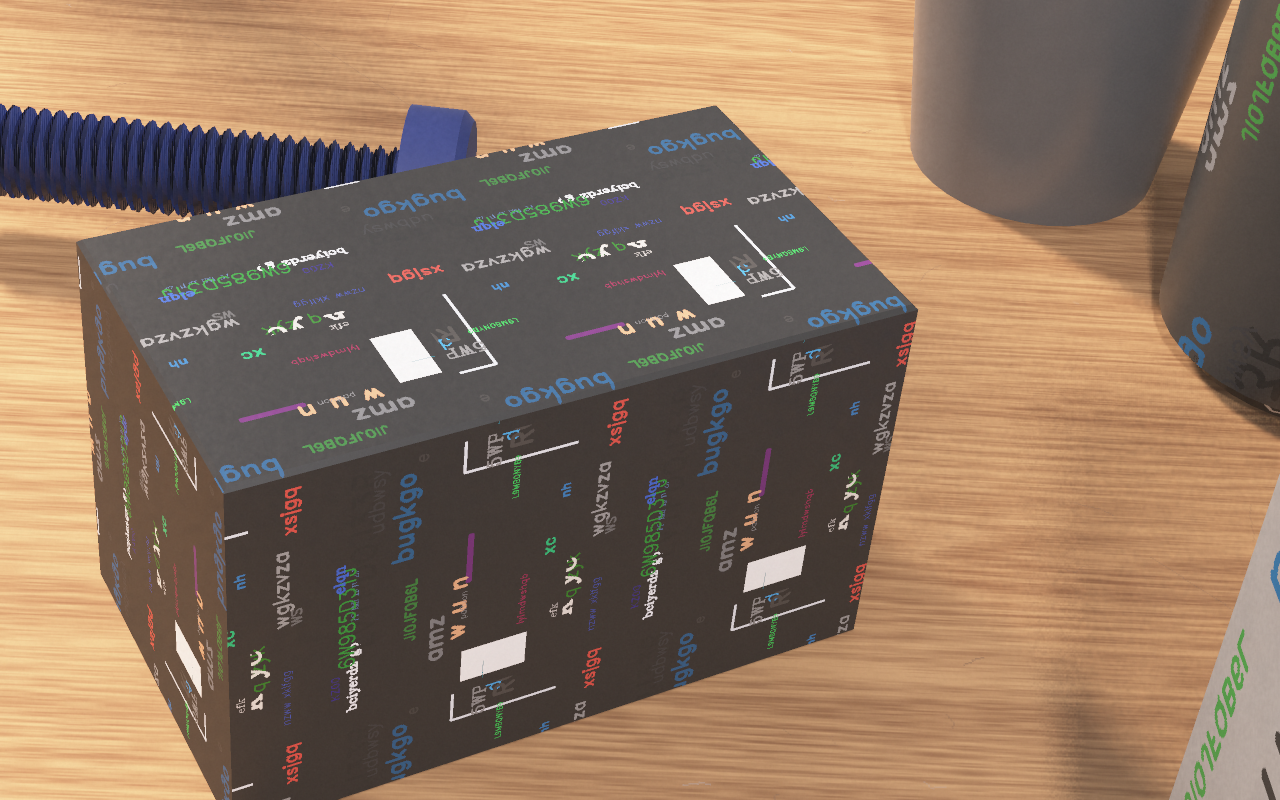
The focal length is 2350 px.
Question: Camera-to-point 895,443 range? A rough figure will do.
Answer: 47 cm.

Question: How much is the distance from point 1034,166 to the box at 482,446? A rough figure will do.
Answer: 22 cm.

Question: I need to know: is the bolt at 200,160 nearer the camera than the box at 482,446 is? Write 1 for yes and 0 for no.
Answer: 0

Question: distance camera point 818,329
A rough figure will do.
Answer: 38 cm.

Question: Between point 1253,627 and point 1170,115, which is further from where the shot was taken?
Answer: Point 1170,115.

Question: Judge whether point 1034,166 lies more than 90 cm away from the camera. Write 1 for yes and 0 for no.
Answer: 0

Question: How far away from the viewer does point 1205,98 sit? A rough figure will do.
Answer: 59 cm.

